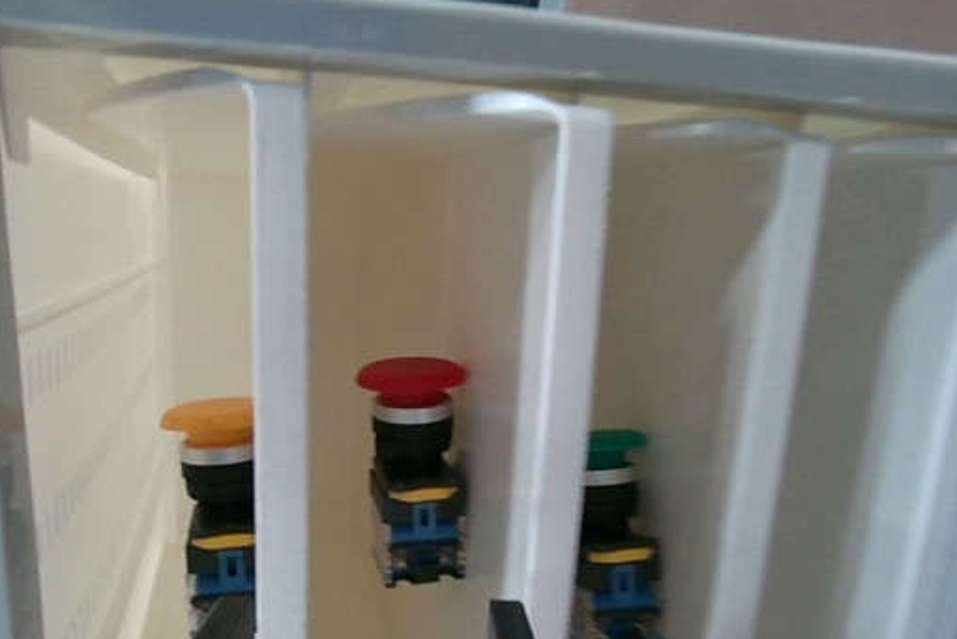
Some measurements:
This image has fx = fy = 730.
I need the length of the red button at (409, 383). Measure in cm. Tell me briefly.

Probably 3.6cm.

